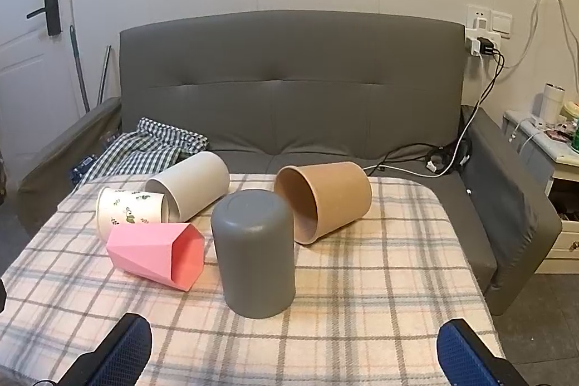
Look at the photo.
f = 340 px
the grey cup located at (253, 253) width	6.5 cm
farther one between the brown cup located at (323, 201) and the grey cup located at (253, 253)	the brown cup
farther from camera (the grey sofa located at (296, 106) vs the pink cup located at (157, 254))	the grey sofa
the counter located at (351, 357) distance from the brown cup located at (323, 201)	15.8 cm
